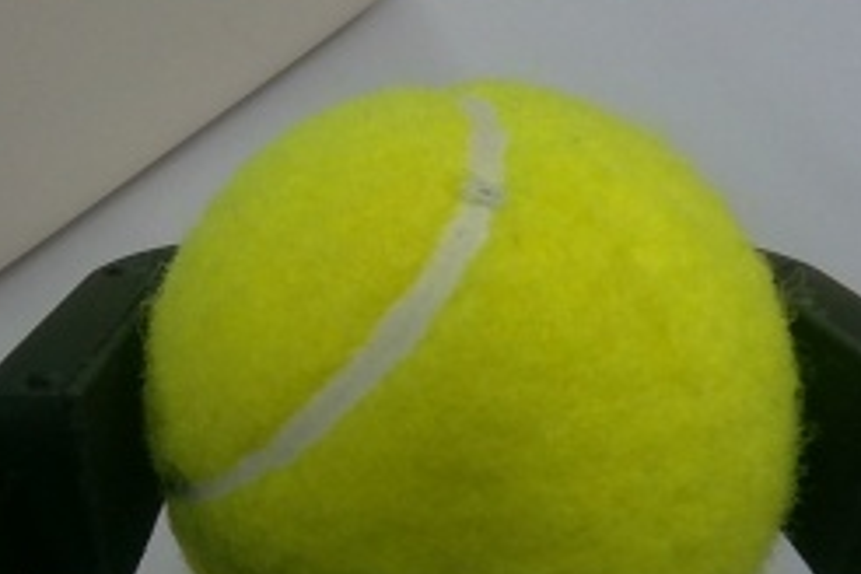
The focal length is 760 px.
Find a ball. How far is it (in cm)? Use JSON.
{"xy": [470, 379], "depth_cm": 6.2}
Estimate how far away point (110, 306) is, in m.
0.087
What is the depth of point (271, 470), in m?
0.067
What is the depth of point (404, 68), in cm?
28.5
